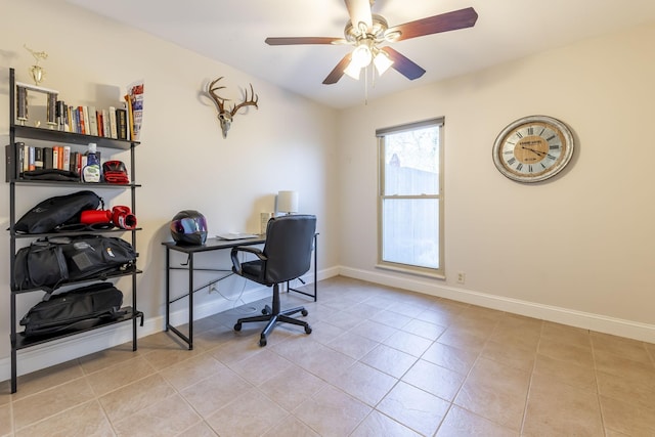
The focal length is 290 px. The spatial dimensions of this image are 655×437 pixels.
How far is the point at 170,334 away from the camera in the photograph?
7.92ft

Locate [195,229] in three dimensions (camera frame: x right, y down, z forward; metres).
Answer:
(-1.04, 0.09, 2.28)

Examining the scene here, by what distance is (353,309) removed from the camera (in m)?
2.94

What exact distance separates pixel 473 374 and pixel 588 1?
2.61m

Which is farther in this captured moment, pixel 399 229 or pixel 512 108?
pixel 399 229

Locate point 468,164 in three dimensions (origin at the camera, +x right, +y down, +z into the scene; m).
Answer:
(1.50, -0.58, 3.08)

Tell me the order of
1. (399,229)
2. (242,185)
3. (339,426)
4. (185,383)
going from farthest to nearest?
(399,229), (242,185), (185,383), (339,426)

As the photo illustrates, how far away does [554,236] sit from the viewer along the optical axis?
2627mm

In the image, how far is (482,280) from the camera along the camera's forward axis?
9.97ft

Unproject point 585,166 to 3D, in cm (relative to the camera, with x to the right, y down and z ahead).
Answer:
(220, -44, 245)

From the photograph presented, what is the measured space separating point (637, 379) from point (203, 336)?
2997 mm

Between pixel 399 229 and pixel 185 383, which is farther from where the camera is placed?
pixel 399 229

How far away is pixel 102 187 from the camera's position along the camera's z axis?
2076 mm

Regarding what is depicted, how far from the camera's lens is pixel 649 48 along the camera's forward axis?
220 centimetres

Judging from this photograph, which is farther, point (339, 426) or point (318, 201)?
point (318, 201)

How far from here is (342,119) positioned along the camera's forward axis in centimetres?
419

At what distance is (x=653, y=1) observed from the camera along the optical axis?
1.96 m

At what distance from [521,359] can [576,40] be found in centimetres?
263

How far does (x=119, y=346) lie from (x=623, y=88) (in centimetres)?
442

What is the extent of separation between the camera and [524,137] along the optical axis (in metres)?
2.71

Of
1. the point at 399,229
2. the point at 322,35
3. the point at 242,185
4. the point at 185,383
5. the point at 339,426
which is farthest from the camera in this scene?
the point at 399,229

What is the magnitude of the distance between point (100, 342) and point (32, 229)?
961 mm

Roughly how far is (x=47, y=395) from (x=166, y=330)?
2.80 feet
